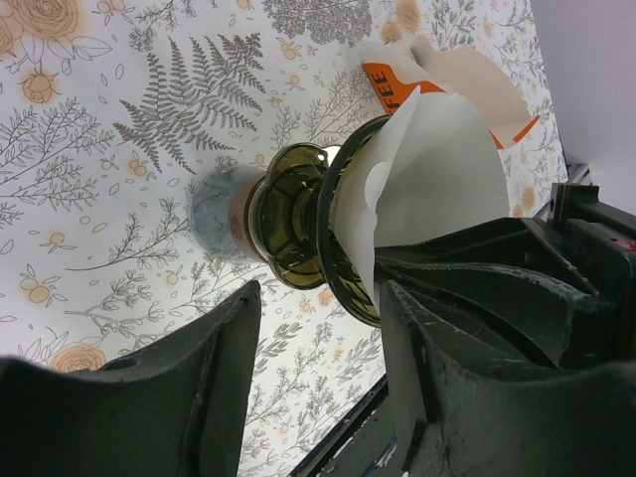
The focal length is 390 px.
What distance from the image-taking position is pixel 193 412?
70 mm

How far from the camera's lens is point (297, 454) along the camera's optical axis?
1.383 ft

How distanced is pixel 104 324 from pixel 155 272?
0.055m

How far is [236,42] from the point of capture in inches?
13.69

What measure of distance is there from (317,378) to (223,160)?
251 mm

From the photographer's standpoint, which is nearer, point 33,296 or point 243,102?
point 33,296

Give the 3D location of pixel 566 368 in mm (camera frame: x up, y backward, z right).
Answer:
(-35, -105, 66)

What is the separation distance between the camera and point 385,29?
0.441 meters

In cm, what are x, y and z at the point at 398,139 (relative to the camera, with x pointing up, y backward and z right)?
(3.7, -14.5, 2.8)

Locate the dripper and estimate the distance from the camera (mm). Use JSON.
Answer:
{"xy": [288, 224], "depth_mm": 233}

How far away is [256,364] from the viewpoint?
0.385m

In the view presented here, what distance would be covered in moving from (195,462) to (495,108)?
398mm

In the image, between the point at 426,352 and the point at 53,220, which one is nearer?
the point at 426,352

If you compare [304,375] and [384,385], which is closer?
[304,375]

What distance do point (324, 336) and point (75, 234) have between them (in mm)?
258

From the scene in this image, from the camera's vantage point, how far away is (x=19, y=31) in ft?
0.866

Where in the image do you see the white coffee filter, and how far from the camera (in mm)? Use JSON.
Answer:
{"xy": [427, 179], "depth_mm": 199}

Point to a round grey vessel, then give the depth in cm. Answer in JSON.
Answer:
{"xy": [211, 214], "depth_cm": 34.8}

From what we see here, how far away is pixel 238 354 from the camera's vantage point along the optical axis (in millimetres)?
105

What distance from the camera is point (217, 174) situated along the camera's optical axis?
348 mm
